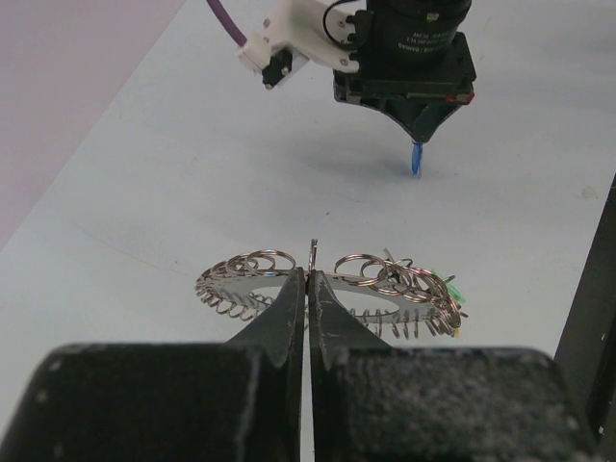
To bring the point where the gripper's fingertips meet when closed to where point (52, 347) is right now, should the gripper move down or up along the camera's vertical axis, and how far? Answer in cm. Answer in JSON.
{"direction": "down", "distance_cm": 12.5}

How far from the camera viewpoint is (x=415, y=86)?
0.866 feet

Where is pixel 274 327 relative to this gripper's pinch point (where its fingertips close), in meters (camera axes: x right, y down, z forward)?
(-0.007, 0.005, -0.060)

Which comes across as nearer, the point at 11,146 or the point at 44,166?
the point at 11,146

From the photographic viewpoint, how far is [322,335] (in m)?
0.084

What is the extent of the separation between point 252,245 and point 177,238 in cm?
10.8

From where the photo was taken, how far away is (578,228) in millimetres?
346

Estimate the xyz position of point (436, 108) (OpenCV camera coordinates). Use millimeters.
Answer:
(105, -105, 313)

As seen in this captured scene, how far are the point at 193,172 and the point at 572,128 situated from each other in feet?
1.474

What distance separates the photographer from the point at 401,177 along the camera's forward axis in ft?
1.376

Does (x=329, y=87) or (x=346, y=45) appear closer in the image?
(x=346, y=45)

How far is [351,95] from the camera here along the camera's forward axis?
0.275 m

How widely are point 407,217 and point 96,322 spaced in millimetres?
395

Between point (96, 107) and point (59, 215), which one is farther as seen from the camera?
point (96, 107)

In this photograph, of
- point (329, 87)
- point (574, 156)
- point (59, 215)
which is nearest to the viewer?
point (574, 156)

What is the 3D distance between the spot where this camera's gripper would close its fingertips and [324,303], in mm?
44

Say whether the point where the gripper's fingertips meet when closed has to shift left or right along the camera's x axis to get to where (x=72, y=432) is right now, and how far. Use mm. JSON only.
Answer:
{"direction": "left", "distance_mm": 18}

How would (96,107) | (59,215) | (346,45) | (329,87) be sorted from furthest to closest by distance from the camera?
(96,107)
(59,215)
(329,87)
(346,45)

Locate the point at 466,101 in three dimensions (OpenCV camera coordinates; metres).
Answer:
(0.115, -0.099, 0.278)

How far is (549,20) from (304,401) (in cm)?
53.7

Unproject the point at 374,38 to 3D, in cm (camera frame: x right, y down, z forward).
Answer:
(4.2, -13.0, 24.8)

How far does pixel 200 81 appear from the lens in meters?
0.582

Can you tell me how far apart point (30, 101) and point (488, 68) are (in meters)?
0.613

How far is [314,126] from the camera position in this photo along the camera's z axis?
1.587 feet

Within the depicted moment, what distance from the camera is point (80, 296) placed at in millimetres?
484

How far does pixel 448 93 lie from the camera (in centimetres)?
27.1

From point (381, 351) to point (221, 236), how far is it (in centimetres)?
43.9
